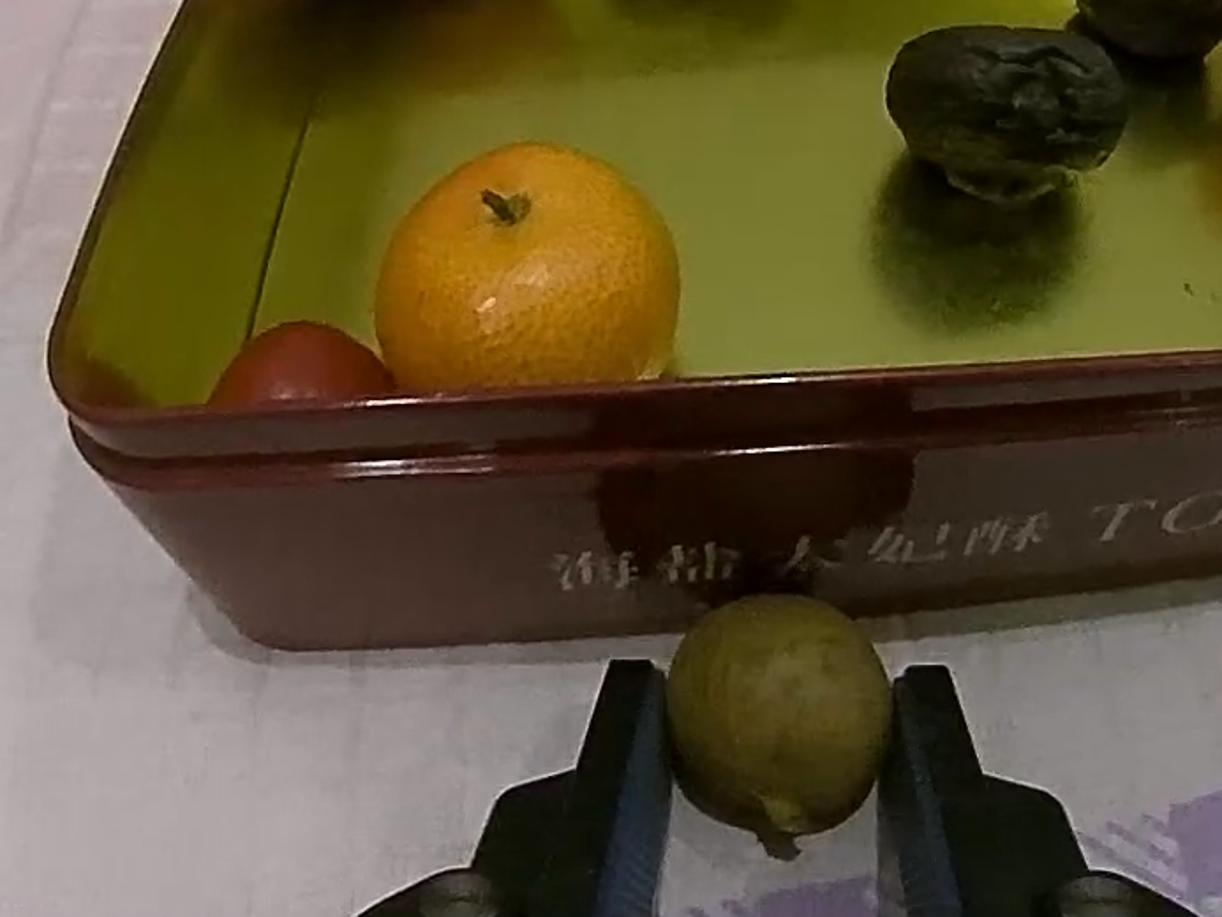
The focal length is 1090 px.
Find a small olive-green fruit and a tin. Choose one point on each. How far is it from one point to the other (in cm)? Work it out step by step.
Small olive-green fruit: pixel (778, 715), depth ≈ 10.9 cm
Tin: pixel (1122, 535), depth ≈ 12.4 cm
Offset in the image plane ≈ 4.4 cm
Depth offset = 12.4 − 10.9 = 1.5 cm
Total distance = √(offset in the image plane² + depth offset²) = √(4.4² + 1.5²) = 4.6 cm
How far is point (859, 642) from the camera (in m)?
0.116
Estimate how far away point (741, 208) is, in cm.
17.8
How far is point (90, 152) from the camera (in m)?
0.189
